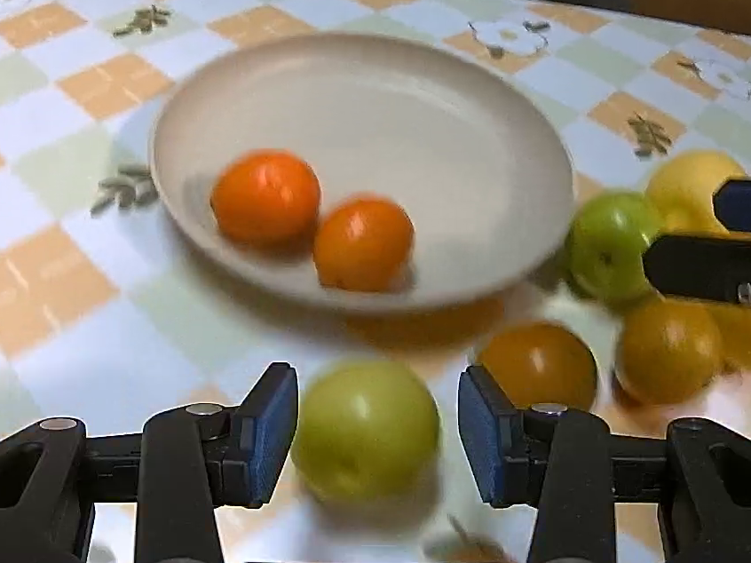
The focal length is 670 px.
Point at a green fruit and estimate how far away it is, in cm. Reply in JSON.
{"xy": [368, 440], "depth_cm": 18.0}
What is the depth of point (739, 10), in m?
0.648
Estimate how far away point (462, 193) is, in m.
0.317
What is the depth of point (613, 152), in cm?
36.7
